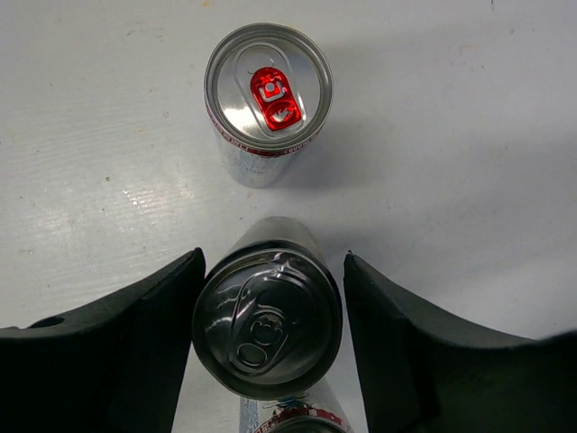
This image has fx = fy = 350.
Question: Could you estimate how far the dark can at (268, 320) is from the camera? [meters]
Answer: 0.120 m.

Question: Quick one: how much further out is the table at (469, 135) than the point at (36, 317)? [meters]
Answer: 0.040 m.

Question: What distance is the point at (489, 265) from the camera at? [meters]
Answer: 0.293 m.

Question: Give me the direct distance from the dark can at (268, 320) to the table at (469, 135). [meters]
Answer: 0.256 m.

Question: delta depth the point at (223, 271) vs the point at (388, 348)? [meters]
Answer: 0.035 m.

Question: Please tell me the depth of the point at (69, 36) as seen from the camera. [meters]
Answer: 0.257 m.

Question: Tell me the distance from the viewpoint to the point at (222, 282). [meters]
Answer: 0.122 m.

